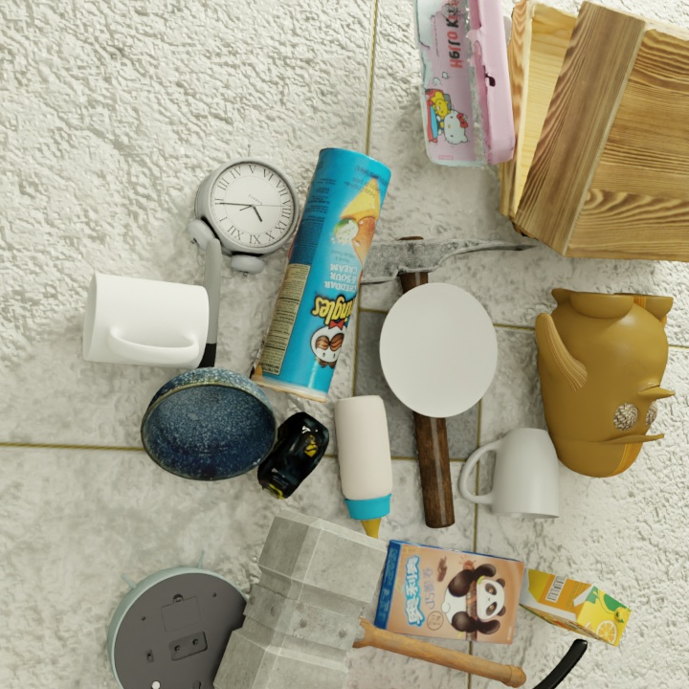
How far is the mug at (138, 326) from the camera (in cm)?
73.9
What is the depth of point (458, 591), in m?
0.884
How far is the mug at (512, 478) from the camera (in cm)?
93.4
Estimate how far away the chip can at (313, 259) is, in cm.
81.9
